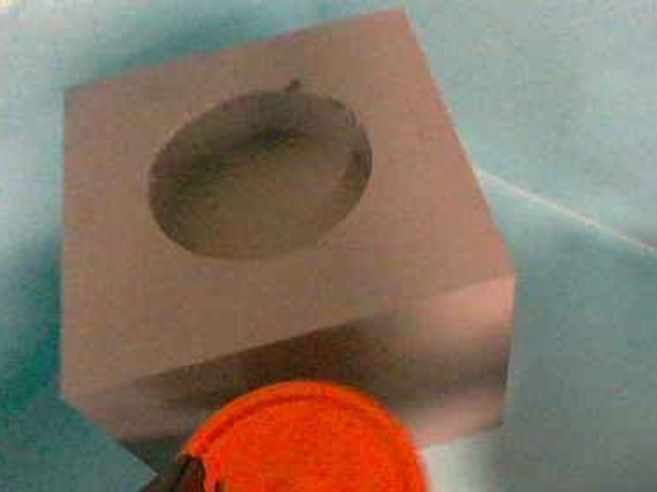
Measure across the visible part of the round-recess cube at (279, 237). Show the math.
Actual size: about 9.2 cm
Endpoints: (64, 253), (491, 222)
Size in the image = sqrt((491 - 64)^2 + (253 - 222)^2) = 428 px
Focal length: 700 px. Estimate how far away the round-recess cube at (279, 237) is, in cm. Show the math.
Distance = focal length * actual size / size in the image = 700 * 9.2 / 428 = 15.0 cm
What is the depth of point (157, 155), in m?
0.166
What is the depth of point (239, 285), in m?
0.144
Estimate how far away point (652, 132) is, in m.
0.207
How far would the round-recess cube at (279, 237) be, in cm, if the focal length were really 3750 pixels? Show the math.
Distance = focal length * actual size / size in the image = 3750 * 9.2 / 428 = 80.6 cm
